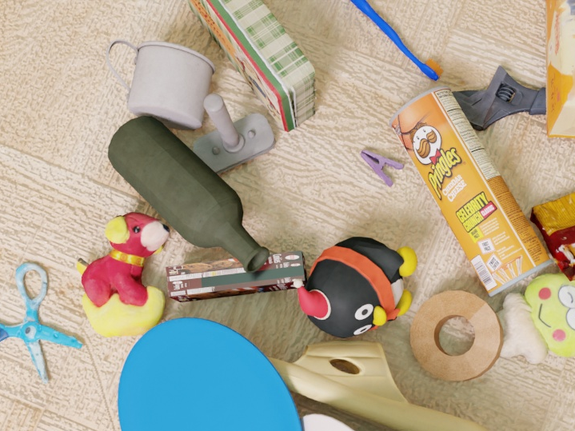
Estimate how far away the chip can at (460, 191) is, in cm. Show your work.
Edges: (413, 97), (521, 279)
True span across the line of sight ≈ 22.3 cm
Apparent span = √((521 − 413)² + (279 − 97)²) = 212 px
Focal length ≈ 730 px
Distance = focal length × true span ÷ apparent span = 730 × 22.3 ÷ 212 = 76.8 cm
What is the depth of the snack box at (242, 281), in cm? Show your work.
Edges: (167, 285), (306, 269)
True span across the line of sight ≈ 14.8 cm
Apparent span = √((306 − 167)² + (285 − 269)²) = 140 px
Distance = focal length × true span ÷ apparent span = 730 × 14.8 ÷ 140 = 77.2 cm
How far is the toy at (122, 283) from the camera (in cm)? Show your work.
Edges: (126, 213), (126, 336)
True span across the line of sight ≈ 13.1 cm
Apparent span = 336 − 213 = 123 px
Distance = focal length × true span ÷ apparent span = 730 × 13.1 ÷ 123 = 77.7 cm
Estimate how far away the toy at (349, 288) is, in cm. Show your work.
Edges: (297, 296), (412, 296)
True span across the line of sight ≈ 11.6 cm
Apparent span = 412 − 297 = 115 px
Distance = focal length × true span ÷ apparent span = 730 × 11.6 ÷ 115 = 73.6 cm
